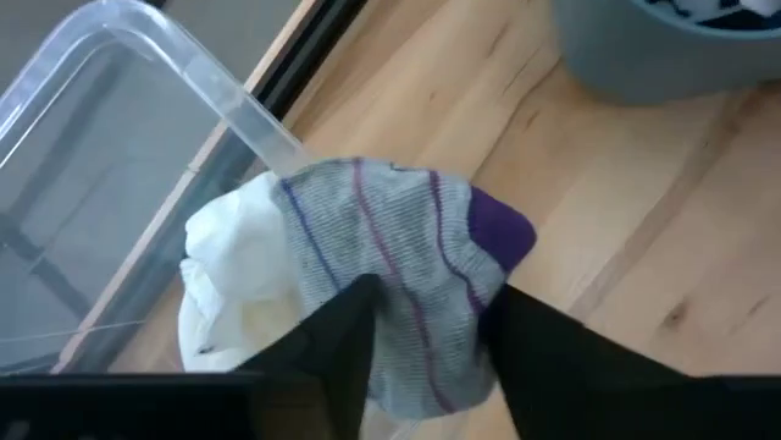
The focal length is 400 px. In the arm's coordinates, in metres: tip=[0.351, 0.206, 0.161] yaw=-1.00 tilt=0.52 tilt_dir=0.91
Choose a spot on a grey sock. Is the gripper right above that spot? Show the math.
Grey sock: at (391, 269)
Spot straight below the gripper: (430, 292)
Offset right in the picture ≈ -0.009 m
Offset up in the picture ≈ 0.006 m
Picture right, in the arm's axes = (cos(yaw), sin(yaw)) = (cos(-1.00), sin(-1.00)) = (0.540, -0.841)
Picture up, in the arm's axes = (-sin(yaw), cos(yaw)) = (0.841, 0.540)
Move = offset right × picture right + offset up × picture up = -0.009 × (0.540, -0.841) + 0.006 × (0.841, 0.540) = (0.000, 0.011) m
New position = tip + move = (0.351, 0.206) + (0.000, 0.011) = (0.351, 0.217) m
Distance to move = √(0.000² + 0.011²) = 0.011 m
Lined up (within 0.02 m)? 0.011 < 0.02, so yes
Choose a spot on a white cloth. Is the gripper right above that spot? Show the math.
White cloth: at (238, 275)
Spot straight below the gripper: (430, 292)
Offset right in the picture ≈ -0.107 m
Offset up in the picture ≈ 0.004 m
Picture right, in the arm's axes = (cos(yaw), sin(yaw)) = (cos(-1.00), sin(-1.00)) = (0.540, -0.841)
Picture up, in the arm's axes = (-sin(yaw), cos(yaw)) = (0.841, 0.540)
Move = offset right × picture right + offset up × picture up = -0.107 × (0.540, -0.841) + 0.004 × (0.841, 0.540) = (-0.054, 0.092) m
New position = tip + move = (0.351, 0.206) + (-0.054, 0.092) = (0.297, 0.298) m
Distance to move = √((-0.054)² + 0.092²) = 0.107 m
Lined up (within 0.02 m)? 0.107 ≥ 0.02, so no
